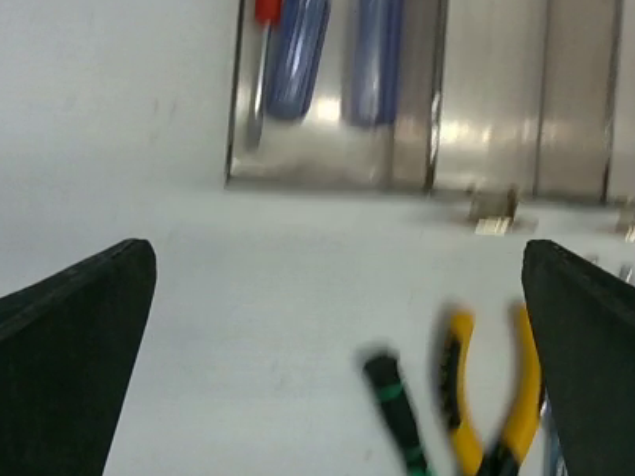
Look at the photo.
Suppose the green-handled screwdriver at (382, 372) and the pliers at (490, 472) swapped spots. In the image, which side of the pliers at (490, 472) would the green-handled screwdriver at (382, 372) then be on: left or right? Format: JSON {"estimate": "right"}
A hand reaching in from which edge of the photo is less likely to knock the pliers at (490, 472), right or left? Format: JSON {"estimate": "left"}
